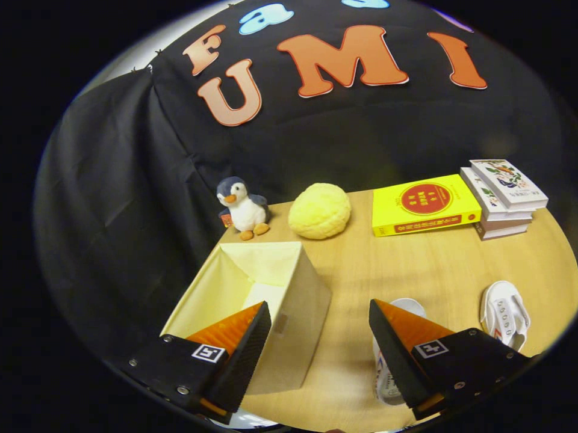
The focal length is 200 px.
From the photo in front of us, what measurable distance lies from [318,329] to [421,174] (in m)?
0.624

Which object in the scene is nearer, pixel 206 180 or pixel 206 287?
pixel 206 287

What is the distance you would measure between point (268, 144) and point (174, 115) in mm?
629

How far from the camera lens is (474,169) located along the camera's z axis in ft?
1.190

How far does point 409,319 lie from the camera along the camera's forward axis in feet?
0.294

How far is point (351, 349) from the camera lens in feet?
0.770

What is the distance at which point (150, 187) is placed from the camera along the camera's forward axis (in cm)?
84.5

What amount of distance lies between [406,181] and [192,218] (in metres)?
1.032

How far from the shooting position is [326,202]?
0.459 m

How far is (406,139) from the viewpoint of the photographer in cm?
50.2

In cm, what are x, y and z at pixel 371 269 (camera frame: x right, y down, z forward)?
(16.8, 12.6, 36.6)

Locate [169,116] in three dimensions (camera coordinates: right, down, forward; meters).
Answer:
(-0.688, -0.628, 0.803)

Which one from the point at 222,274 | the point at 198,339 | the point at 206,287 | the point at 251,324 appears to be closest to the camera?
the point at 198,339

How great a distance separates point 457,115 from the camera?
358mm

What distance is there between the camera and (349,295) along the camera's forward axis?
1.100 feet

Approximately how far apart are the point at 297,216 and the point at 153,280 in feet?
2.796

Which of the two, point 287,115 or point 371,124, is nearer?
point 371,124

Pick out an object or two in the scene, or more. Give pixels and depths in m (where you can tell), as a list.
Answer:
- storage box (292,312): 0.221 m
- wooden table (431,271): 0.294 m
- yellow knobbly cushion (320,211): 0.456 m
- yellow book (424,204): 0.376 m
- toy penguin (242,207): 0.629 m
- white shoe (389,389)
